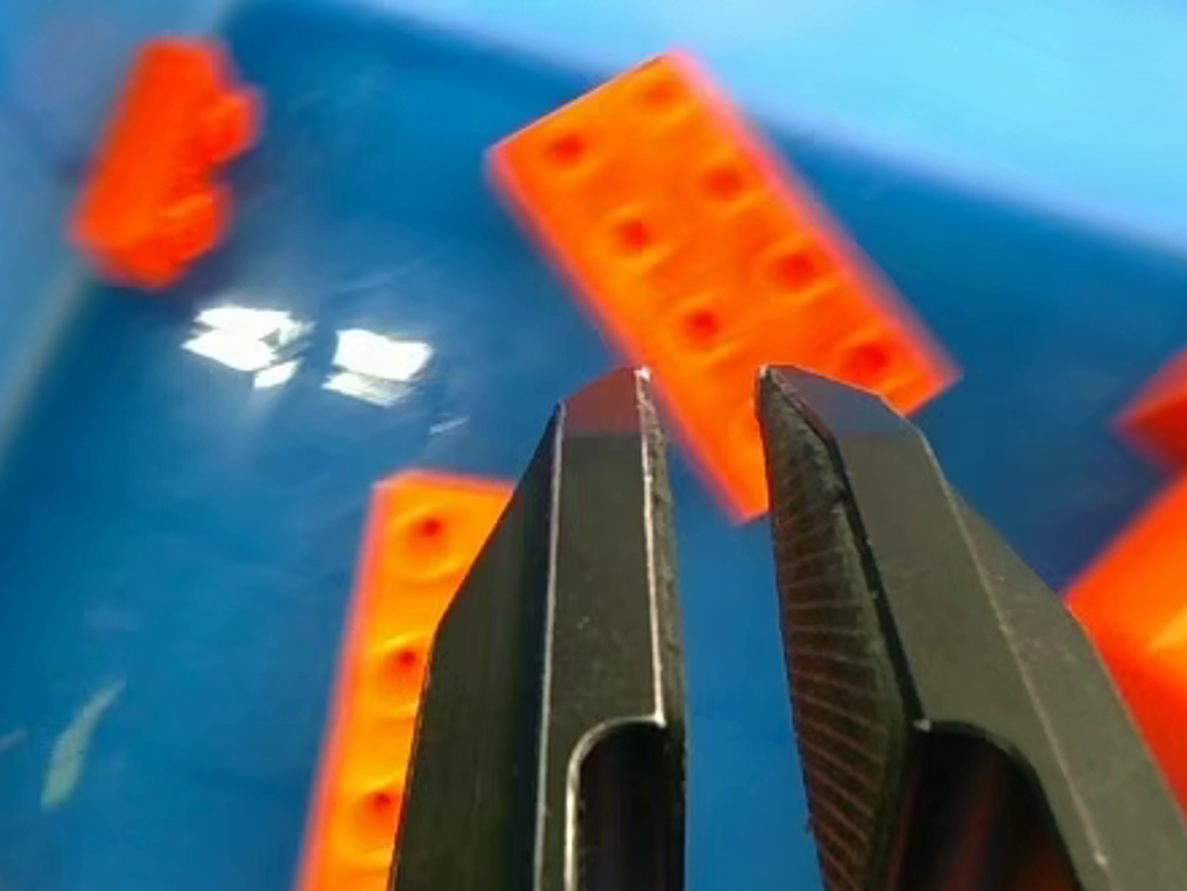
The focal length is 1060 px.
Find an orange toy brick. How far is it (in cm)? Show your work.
Location: (659, 207)
Endpoints: (619, 340), (807, 202)
Size in pixels = sqrt((807 - 619)**2 + (340 - 202)**2) = 233 px
Actual size ~ 3.3 cm
Depth = focal length * actual size / size in pixels = 1060 * 3.3 / 233 = 15.0 cm
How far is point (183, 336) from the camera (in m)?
0.15
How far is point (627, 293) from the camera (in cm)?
14.5
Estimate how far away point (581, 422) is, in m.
0.08
